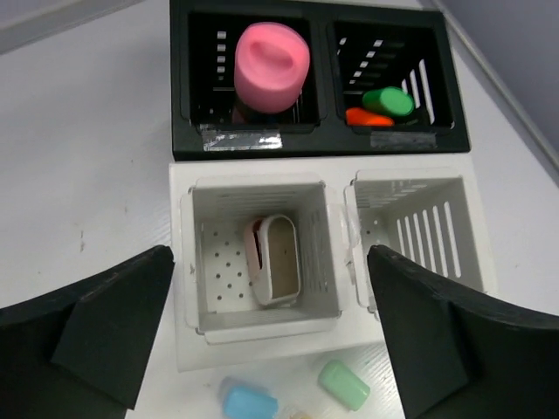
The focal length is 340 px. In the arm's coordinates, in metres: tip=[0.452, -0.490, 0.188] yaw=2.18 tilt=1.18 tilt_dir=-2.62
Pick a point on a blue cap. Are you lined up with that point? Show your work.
Blue cap: at (245, 403)
Where the gripper would land if it went straight down: (242, 281)
Error right in the image ≈ 0.006 m
Error up in the image ≈ -0.094 m
Image right, in the arm's axes = (cos(yaw), sin(yaw)) = (cos(2.18), sin(2.18)) = (-0.572, 0.820)
Image up, in the arm's axes = (-sin(yaw), cos(yaw)) = (-0.820, -0.572)
Move = error right · image right + error up · image up = 0.006 · (-0.572, 0.820) + (-0.094) · (-0.820, -0.572) = (0.074, 0.059) m
Target = tip + move = (0.452, -0.490) + (0.074, 0.059) = (0.526, -0.431) m
Distance to move = √(0.074² + 0.059²) = 0.095 m
Lined up (within 0.02 m)? 0.095 ≥ 0.02, so no
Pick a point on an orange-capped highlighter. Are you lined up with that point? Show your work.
Orange-capped highlighter: at (355, 115)
Where the gripper would land if it went straight down: (242, 281)
Error right in the image ≈ 0.073 m
Error up in the image ≈ 0.111 m
Image right, in the arm's axes = (cos(yaw), sin(yaw)) = (cos(2.18), sin(2.18)) = (-0.572, 0.820)
Image up, in the arm's axes = (-sin(yaw), cos(yaw)) = (-0.820, -0.572)
Move = error right · image right + error up · image up = 0.073 · (-0.572, 0.820) + 0.111 · (-0.820, -0.572) = (-0.133, -0.004) m
Target = tip + move = (0.452, -0.490) + (-0.133, -0.004) = (0.319, -0.494) m
Distance to move = √((-0.133)² + (-0.004)²) = 0.133 m
Lined up (within 0.02 m)? 0.133 ≥ 0.02, so no
